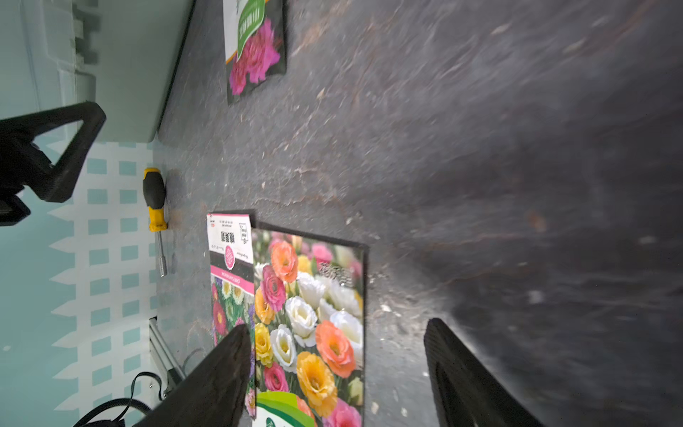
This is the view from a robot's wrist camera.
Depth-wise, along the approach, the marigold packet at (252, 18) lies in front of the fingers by 17.8 centimeters.
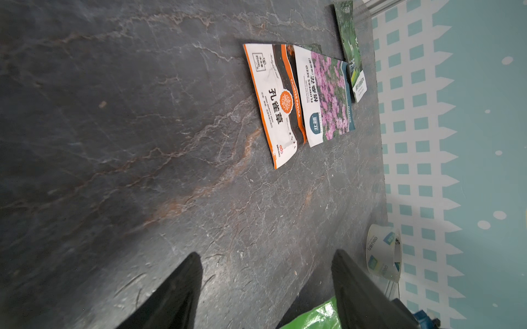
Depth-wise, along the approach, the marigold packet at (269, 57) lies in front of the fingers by 14.6 centimeters.
